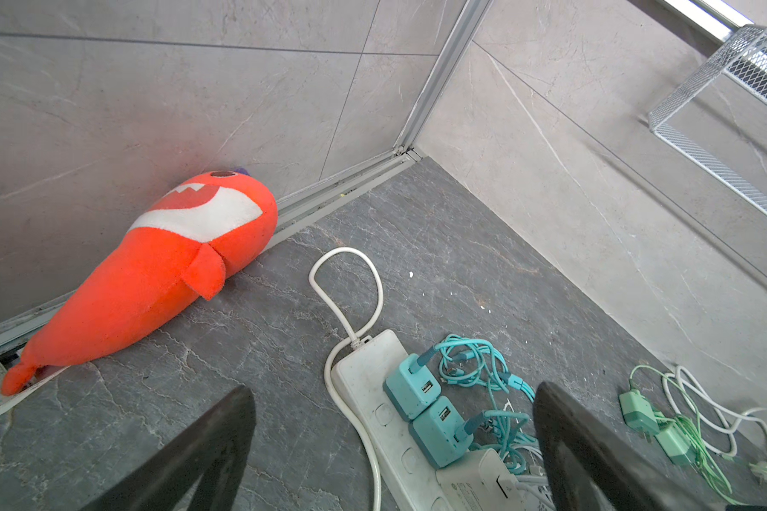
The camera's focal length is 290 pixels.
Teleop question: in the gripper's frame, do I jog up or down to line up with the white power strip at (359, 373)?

down

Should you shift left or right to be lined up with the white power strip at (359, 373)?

left

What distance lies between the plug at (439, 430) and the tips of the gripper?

approx. 17.6cm

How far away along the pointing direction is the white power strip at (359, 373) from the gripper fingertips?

approx. 13.5cm

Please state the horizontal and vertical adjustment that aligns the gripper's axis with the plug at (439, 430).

3.8cm right, 14.9cm down

